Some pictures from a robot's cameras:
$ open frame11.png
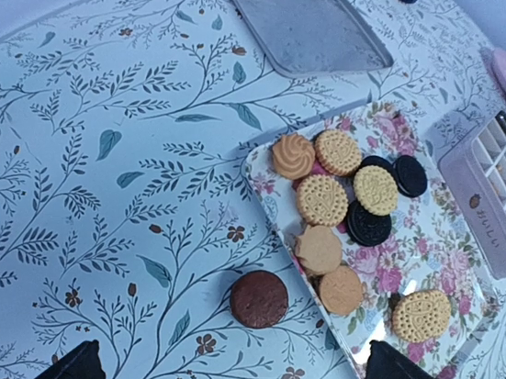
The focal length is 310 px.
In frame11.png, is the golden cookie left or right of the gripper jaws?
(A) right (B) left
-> (A)
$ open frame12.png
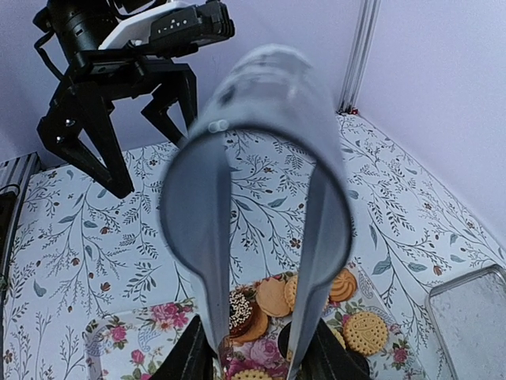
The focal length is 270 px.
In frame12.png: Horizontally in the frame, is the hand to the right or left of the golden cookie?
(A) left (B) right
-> (A)
